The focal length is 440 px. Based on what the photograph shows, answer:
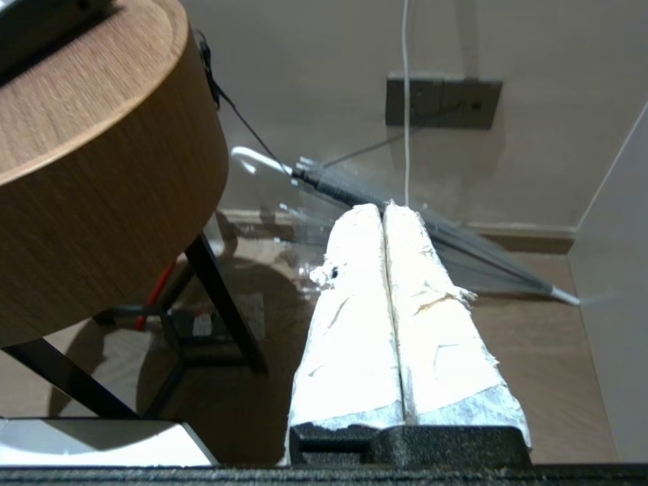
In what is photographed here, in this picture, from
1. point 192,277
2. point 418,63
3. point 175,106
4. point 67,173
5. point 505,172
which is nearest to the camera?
point 67,173

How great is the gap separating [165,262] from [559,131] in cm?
64.0

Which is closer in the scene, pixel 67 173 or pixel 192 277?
pixel 67 173

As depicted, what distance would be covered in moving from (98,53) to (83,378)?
387mm

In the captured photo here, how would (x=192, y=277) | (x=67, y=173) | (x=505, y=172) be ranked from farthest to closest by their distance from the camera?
1. (x=192, y=277)
2. (x=505, y=172)
3. (x=67, y=173)

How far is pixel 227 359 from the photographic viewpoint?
82.4cm

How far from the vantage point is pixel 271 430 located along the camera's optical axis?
0.75m

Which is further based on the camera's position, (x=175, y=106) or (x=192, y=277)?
(x=192, y=277)

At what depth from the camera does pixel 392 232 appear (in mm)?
101

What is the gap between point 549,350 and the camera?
79.5 centimetres

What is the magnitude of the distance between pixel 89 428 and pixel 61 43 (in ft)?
1.38

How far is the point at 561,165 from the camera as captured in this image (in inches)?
29.45

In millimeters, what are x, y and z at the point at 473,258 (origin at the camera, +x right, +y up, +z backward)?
(287, -30, -817)

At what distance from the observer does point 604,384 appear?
72.9 centimetres

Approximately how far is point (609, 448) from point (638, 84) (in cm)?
58.8

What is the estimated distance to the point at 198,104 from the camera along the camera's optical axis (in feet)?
1.33

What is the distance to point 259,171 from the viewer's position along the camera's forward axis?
845 mm

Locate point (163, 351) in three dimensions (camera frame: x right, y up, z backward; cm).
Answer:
(-31.4, -21.3, -86.1)

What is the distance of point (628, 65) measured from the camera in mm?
592

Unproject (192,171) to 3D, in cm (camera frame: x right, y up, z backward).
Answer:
(-12.3, 6.7, -41.2)

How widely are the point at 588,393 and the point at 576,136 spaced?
455 millimetres

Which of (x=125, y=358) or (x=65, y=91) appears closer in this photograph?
(x=65, y=91)

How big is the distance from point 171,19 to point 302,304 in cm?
60.3
